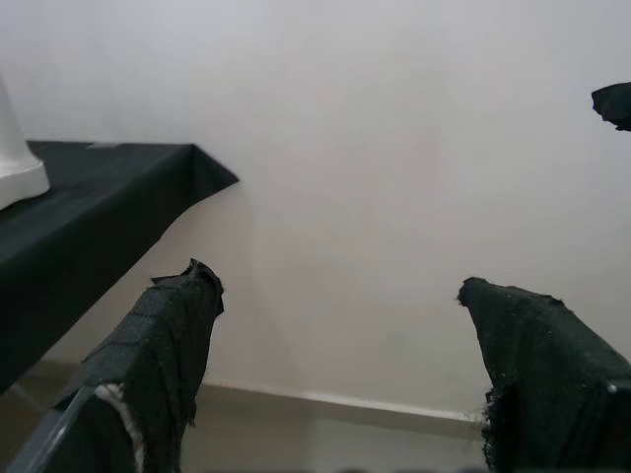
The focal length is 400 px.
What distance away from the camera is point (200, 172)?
67.4 centimetres

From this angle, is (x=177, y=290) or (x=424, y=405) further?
(x=424, y=405)

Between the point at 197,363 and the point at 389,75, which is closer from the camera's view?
the point at 197,363

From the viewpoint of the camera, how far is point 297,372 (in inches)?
35.12

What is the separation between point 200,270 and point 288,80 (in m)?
0.547

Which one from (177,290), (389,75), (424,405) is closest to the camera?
(177,290)

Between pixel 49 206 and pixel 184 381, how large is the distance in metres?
0.476

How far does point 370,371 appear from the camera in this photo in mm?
850

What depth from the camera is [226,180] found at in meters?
0.684

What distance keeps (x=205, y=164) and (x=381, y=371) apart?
0.545 meters

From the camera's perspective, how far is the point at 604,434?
60 mm

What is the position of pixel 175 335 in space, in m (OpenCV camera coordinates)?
(-0.027, 0.019, 0.076)

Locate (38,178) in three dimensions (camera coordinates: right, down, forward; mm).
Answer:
(-341, -69, 481)

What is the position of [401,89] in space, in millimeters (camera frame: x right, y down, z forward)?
(116, -209, 570)

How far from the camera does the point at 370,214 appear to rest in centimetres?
67.1

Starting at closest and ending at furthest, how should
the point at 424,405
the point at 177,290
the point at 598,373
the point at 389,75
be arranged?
1. the point at 598,373
2. the point at 177,290
3. the point at 389,75
4. the point at 424,405

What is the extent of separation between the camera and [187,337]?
82 millimetres

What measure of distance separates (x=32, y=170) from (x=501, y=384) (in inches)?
21.77

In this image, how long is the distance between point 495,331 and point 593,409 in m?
0.031

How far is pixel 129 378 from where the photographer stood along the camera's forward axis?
0.200 feet

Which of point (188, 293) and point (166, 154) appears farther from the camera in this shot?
point (166, 154)

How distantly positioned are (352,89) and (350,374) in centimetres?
58.8

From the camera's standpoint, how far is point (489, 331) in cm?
9.4
